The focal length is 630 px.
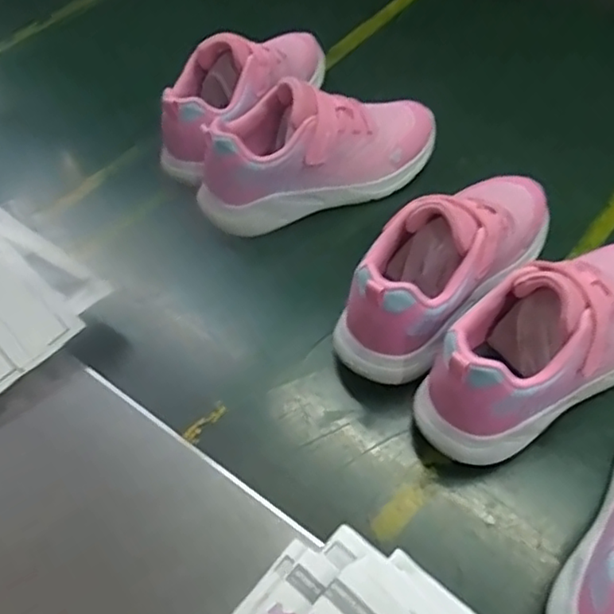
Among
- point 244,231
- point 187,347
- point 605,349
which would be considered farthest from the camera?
point 244,231

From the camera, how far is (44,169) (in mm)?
1027

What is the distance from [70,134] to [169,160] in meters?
0.48

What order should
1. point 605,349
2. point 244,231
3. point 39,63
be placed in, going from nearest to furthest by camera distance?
point 605,349 < point 244,231 < point 39,63

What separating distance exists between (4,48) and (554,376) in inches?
28.62

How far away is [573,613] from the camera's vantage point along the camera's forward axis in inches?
13.49

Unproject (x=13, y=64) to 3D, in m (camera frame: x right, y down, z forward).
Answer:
(-0.364, -0.301, 0.781)

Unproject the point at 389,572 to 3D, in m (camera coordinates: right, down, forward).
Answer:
(0.045, 0.146, 0.348)

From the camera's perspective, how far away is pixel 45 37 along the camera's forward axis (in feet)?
2.62

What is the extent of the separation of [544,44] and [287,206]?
0.44 m

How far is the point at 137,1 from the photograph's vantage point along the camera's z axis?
873 mm

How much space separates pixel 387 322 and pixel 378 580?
16.1cm

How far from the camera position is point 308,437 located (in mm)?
444

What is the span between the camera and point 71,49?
2.765 ft

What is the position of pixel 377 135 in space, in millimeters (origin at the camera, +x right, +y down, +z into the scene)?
(62, -152, 559)

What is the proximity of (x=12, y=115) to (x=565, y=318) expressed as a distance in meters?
0.81

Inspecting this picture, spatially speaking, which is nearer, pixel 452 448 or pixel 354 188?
pixel 452 448

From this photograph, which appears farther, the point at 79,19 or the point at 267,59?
the point at 79,19

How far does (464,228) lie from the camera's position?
42.8 centimetres

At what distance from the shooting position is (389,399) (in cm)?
46.3

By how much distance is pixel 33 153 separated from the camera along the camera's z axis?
3.215ft

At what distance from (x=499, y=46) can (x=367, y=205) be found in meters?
0.38
